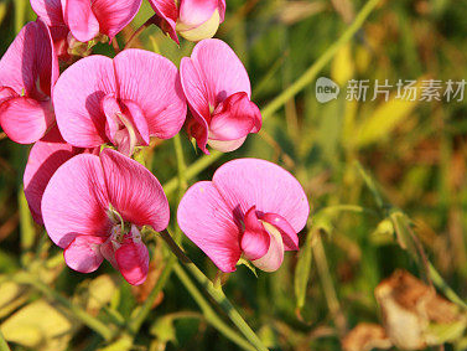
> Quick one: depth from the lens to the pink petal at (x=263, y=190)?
25.1 centimeters
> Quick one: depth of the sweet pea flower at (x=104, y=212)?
24.8 centimeters
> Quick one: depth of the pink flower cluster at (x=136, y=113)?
23.9 centimeters
